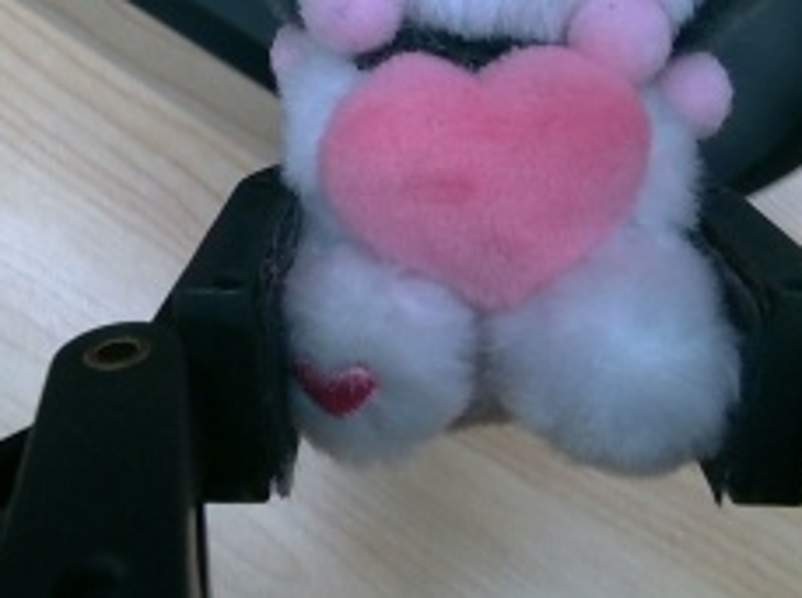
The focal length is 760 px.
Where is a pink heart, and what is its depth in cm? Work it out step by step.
Pixel: (481, 173)
Endpoints: (425, 274), (542, 47)
Span in pixels = √((542 - 425)² + (274 - 47)²) = 255 px
Actual span ≈ 2.2 cm
Depth = focal length · actual span / span in pixels = 760 · 2.2 / 255 = 6.6 cm
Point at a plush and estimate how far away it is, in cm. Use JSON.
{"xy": [488, 106], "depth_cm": 6.2}
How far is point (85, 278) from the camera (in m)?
0.186
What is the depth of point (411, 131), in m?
0.062
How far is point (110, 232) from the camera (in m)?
0.187
